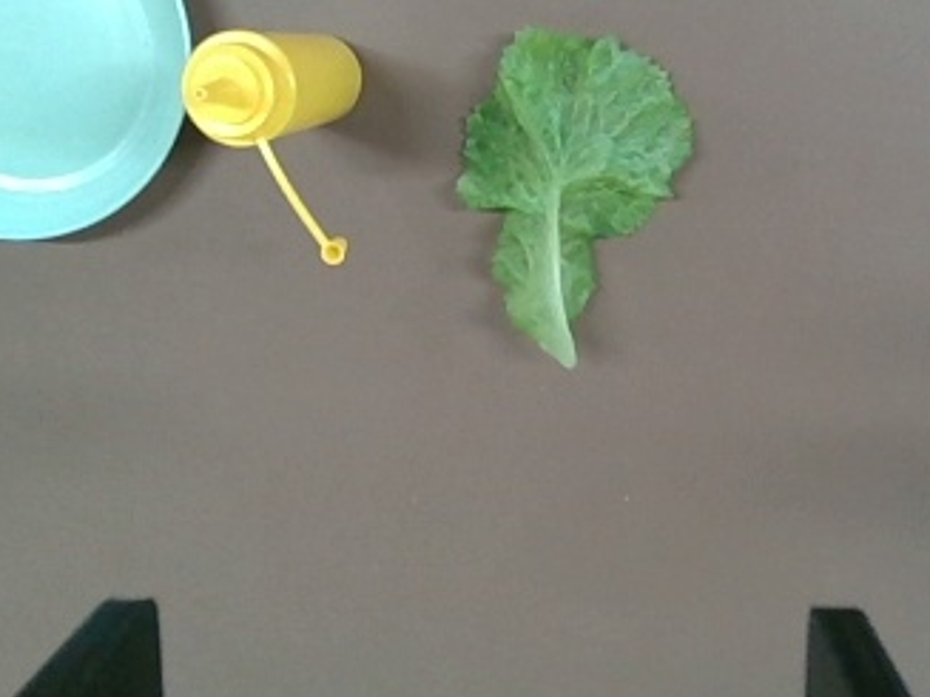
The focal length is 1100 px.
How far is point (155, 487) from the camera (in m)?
0.635
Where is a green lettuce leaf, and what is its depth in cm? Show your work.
Position in the image: (581, 135)
Endpoints: (497, 281), (630, 49)
Size in the image = sqrt((630 - 497)**2 + (281 - 49)**2) = 267 px
Actual size ~ 14.1 cm
Depth = focal length * actual size / size in the image = 1100 * 14.1 / 267 = 58.1 cm
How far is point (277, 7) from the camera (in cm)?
58.2
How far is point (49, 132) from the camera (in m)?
0.590
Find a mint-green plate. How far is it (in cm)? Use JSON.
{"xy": [1, 15], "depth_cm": 57.9}
